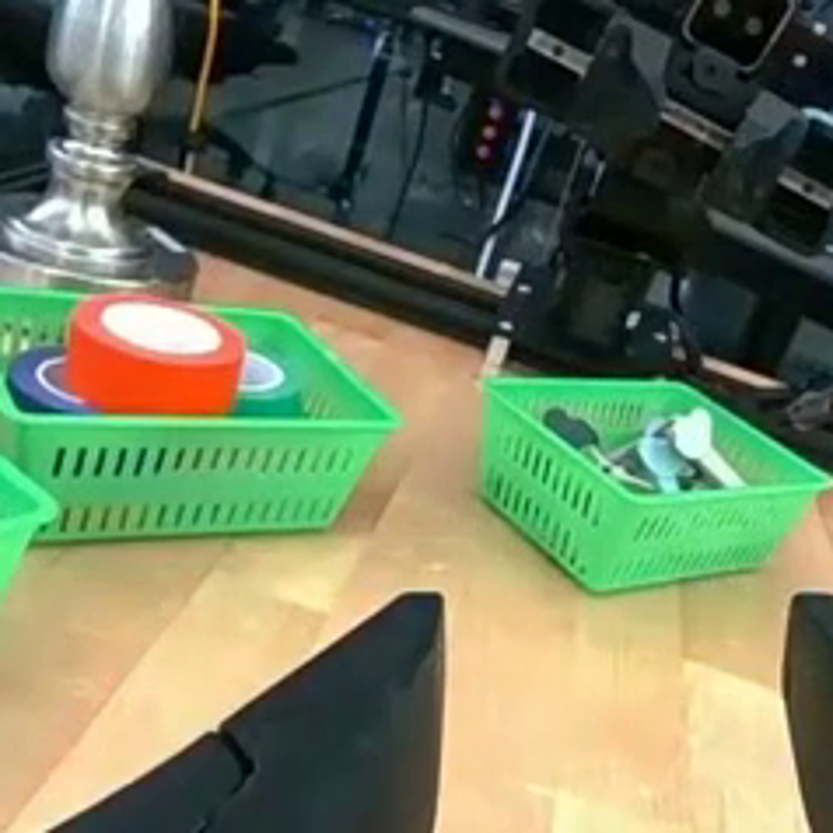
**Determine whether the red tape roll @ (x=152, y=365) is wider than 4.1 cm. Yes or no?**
yes

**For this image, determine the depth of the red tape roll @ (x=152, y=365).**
39 cm

